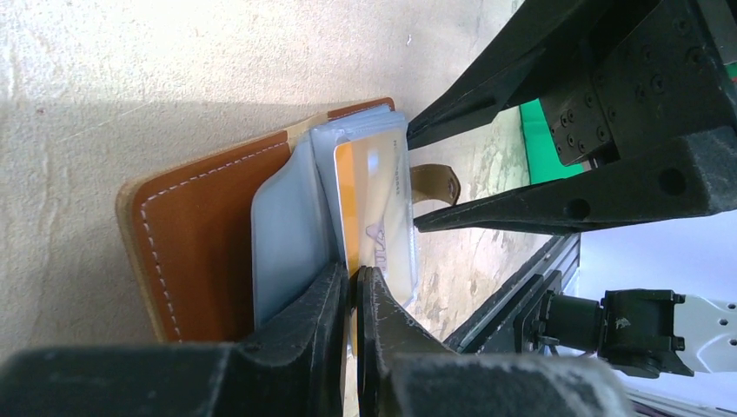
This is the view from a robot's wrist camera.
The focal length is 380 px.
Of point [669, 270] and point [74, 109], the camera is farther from point [669, 270].
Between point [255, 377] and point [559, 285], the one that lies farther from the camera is point [559, 285].
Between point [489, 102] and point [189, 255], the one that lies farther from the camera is point [489, 102].
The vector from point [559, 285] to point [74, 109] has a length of five hundred ninety-one millimetres.
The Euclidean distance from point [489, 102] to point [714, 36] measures seventy-nine millimetres.
